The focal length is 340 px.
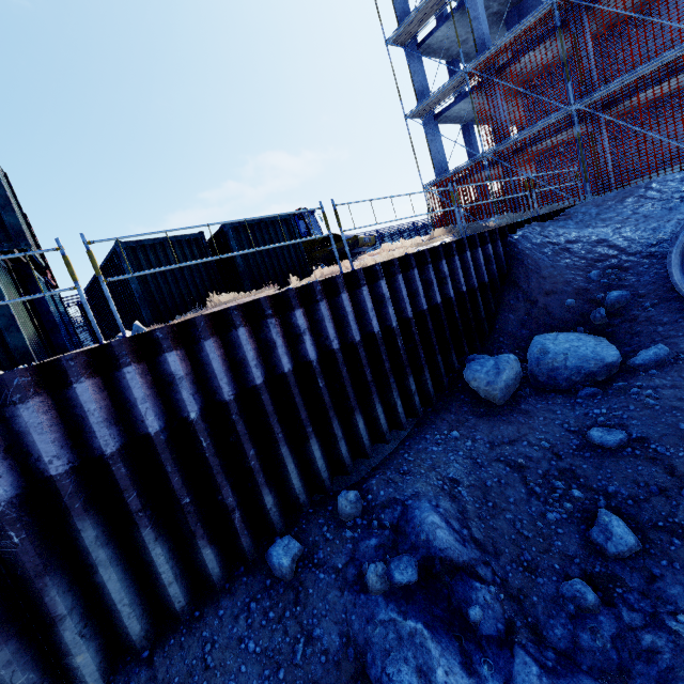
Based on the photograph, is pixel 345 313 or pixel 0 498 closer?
pixel 0 498

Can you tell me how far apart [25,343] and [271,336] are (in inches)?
195

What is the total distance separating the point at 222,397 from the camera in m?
4.87

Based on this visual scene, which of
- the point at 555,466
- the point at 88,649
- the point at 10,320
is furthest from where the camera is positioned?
the point at 10,320

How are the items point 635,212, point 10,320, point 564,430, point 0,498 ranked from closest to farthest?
point 0,498 → point 564,430 → point 10,320 → point 635,212

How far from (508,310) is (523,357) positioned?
4.79ft

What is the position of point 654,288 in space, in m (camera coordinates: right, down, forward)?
(6.66, -1.15, 7.29)

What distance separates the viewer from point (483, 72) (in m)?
17.4

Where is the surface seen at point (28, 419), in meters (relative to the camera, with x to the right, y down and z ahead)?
(-3.37, 0.83, 3.67)

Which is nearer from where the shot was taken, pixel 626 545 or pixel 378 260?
pixel 626 545

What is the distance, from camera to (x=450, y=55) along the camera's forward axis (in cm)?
2191

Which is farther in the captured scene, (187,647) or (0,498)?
(187,647)

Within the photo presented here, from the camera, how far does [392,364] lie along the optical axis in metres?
6.95

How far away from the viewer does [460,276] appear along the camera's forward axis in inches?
320

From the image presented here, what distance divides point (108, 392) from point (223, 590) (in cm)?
309

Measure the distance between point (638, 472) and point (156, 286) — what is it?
11.0 meters

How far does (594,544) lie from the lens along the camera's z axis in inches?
170

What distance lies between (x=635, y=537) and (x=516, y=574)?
147cm

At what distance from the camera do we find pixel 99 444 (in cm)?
402

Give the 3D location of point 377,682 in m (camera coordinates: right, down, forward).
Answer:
(0.39, 3.66, 3.68)

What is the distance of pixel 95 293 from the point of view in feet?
40.1

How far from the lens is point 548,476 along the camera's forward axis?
204 inches

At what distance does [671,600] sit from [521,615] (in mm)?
1530
